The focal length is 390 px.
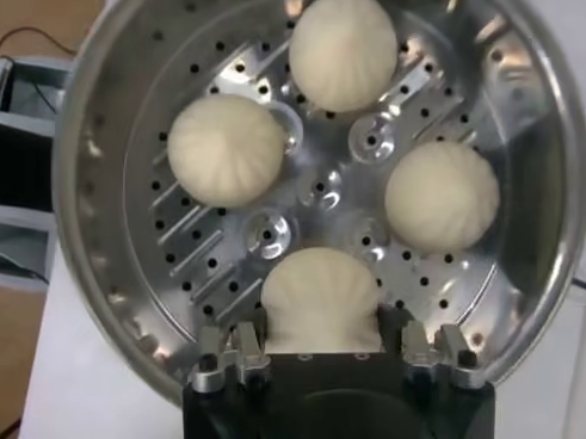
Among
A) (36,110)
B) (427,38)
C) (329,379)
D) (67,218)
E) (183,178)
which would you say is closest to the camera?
(329,379)

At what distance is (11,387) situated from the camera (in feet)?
3.80

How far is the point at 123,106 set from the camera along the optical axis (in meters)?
0.27

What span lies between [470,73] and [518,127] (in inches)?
2.01

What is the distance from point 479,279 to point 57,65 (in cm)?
106.2

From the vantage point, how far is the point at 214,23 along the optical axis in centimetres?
28.3

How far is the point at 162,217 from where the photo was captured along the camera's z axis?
11.21 inches

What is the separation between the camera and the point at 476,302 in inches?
10.73

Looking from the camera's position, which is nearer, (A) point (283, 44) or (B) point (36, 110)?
(A) point (283, 44)

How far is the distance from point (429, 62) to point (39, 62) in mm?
1014

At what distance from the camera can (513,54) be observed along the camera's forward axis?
23.4 cm

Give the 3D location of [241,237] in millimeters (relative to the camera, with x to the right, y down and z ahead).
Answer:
(-36, 13, 283)

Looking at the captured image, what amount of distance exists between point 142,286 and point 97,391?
0.24 meters

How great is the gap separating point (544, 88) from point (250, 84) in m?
0.19

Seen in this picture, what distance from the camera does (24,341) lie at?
1.16 meters

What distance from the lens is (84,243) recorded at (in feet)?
0.71

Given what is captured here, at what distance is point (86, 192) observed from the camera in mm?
232

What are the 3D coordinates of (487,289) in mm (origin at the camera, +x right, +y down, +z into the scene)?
(137, 49, 271)

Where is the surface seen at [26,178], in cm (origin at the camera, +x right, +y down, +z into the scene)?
(-56.1, -8.6, 84.4)

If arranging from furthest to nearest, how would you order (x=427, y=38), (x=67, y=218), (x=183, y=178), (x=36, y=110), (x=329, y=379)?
(x=36, y=110), (x=427, y=38), (x=183, y=178), (x=67, y=218), (x=329, y=379)

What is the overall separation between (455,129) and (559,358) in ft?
1.04

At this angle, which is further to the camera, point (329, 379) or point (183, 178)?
point (183, 178)
